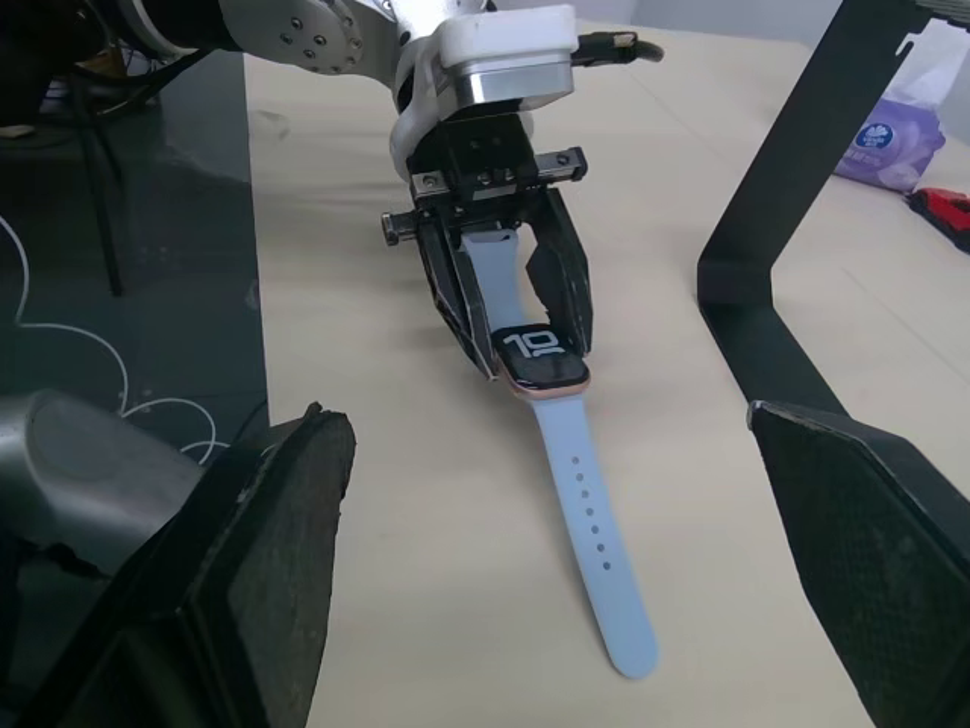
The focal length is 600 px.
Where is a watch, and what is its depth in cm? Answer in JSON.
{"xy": [547, 375], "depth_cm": 23.3}
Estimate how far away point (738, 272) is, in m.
0.369
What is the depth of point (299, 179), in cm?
37.2
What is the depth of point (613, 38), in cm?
23.4
